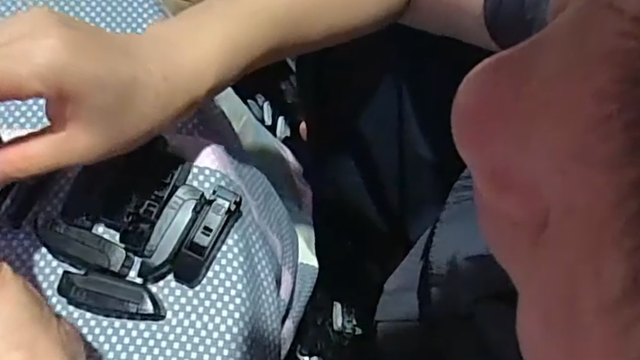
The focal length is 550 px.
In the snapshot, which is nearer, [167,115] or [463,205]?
[167,115]

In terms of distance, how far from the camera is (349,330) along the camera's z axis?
3.145 ft

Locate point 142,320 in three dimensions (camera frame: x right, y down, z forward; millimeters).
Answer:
(-97, 76, 296)

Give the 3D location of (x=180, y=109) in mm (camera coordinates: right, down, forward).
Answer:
(-69, -35, 270)

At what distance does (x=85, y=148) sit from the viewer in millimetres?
246

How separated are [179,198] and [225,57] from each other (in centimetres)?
8.1

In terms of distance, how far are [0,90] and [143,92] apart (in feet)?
0.189

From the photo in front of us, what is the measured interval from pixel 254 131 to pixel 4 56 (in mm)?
354

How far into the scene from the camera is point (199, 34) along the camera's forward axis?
28.2 centimetres

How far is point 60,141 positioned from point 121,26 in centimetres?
13.9

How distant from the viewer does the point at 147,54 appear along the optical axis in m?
0.256

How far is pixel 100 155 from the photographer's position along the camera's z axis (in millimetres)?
251

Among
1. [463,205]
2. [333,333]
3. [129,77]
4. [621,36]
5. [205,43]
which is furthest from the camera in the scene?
[333,333]

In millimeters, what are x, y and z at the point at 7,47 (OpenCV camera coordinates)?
(-122, -51, 212)

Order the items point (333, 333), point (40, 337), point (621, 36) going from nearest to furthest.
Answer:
point (621, 36) < point (40, 337) < point (333, 333)

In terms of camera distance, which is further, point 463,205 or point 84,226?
point 463,205

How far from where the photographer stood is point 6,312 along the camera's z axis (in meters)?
0.209

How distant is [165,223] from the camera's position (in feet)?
0.970

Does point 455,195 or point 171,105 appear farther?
point 455,195

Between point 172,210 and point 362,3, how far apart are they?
0.545 feet

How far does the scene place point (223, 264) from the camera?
1.005 feet

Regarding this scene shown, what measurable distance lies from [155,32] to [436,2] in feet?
0.576

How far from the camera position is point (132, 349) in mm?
292
